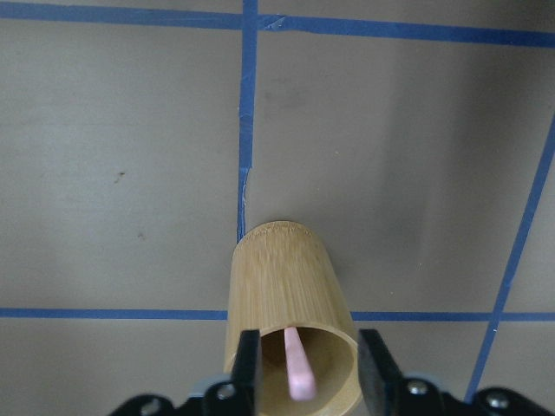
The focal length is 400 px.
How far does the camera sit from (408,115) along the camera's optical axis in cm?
29.8

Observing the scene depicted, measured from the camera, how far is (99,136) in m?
0.29

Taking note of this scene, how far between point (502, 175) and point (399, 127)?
97 millimetres

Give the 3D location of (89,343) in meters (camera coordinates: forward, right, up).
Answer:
(0.363, -0.175, -0.126)

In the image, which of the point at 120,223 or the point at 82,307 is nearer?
the point at 120,223

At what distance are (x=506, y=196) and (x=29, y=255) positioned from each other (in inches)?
15.48

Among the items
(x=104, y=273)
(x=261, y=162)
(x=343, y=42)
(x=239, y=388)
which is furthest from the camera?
(x=104, y=273)

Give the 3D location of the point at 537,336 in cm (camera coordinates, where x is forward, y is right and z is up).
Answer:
(39.0, 24.9, -12.9)

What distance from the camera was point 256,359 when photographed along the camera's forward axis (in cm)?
13.4

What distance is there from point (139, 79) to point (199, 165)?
0.238 ft

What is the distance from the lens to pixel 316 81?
285 mm

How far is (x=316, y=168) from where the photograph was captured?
1.018 ft

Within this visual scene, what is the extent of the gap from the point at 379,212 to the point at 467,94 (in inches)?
4.32

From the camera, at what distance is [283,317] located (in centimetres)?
21.5

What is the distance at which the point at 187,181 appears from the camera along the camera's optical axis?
1.012 feet

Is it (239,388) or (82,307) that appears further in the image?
(82,307)

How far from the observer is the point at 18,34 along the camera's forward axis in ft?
0.86
